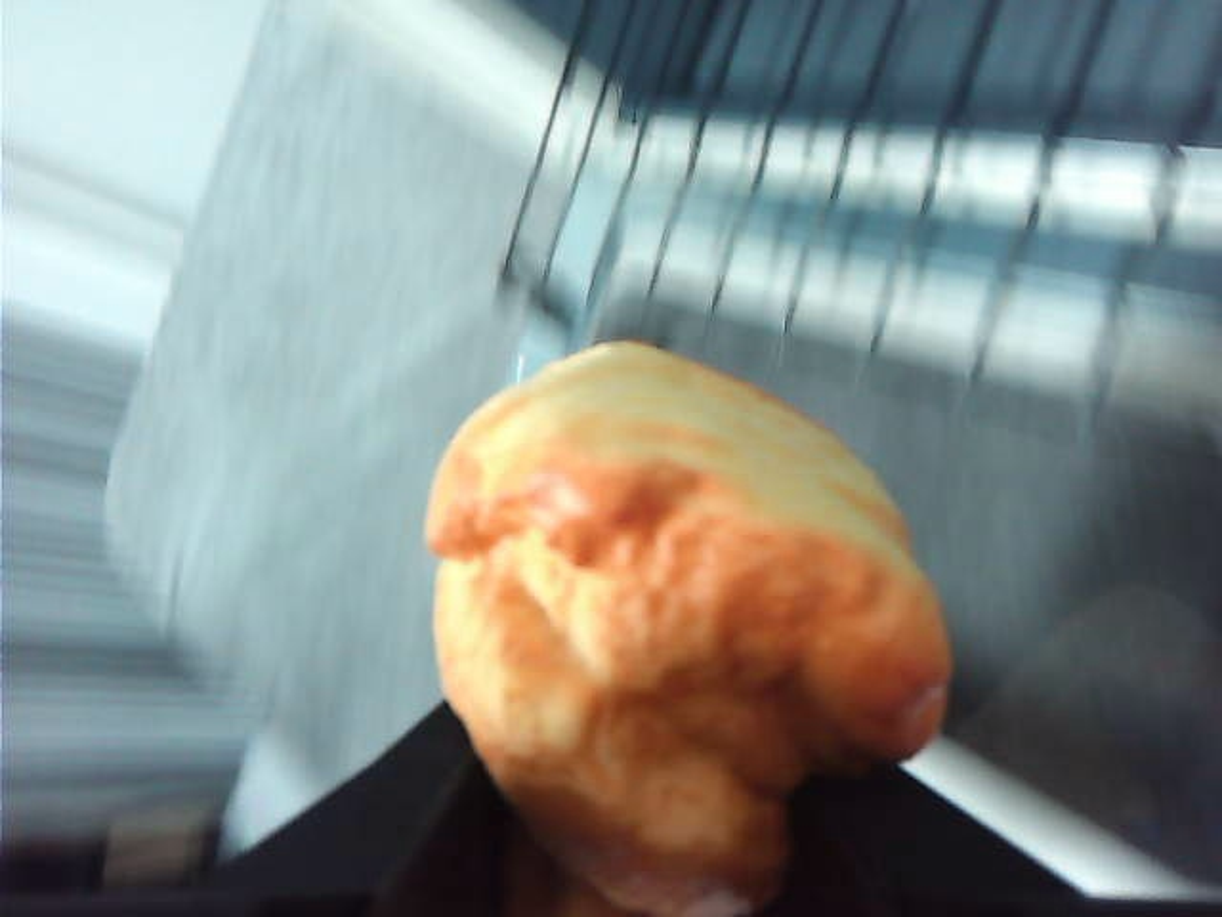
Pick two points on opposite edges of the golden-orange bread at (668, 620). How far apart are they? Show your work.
Real size: about 4.8 cm
Opposite edges: (469, 421), (819, 771)
Size in pixels = sqrt((819 - 469)^2 + (771 - 421)^2) = 495 px
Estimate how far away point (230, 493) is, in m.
0.541
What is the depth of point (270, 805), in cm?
44.0
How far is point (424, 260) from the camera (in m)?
0.447
